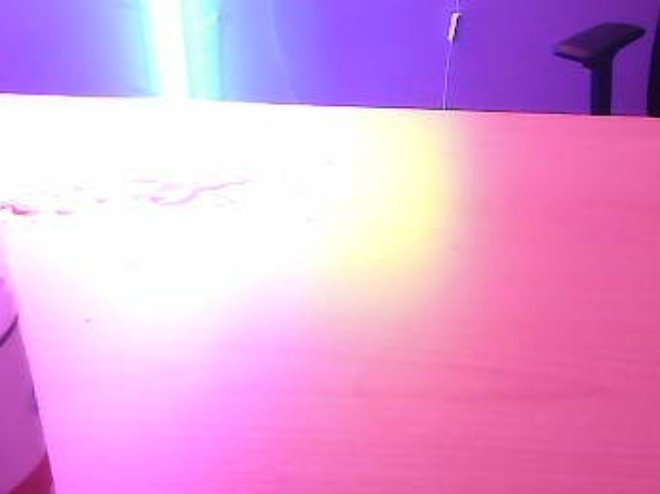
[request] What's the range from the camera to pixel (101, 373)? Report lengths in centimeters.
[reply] 40.9 cm
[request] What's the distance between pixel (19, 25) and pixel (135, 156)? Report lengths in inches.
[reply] 58.5 in
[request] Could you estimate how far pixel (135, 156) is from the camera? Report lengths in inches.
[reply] 25.4 in
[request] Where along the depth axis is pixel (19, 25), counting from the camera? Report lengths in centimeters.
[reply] 196.8 cm
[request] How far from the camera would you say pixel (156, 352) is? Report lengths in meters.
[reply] 0.423 m
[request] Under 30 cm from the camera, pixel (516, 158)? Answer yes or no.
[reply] no
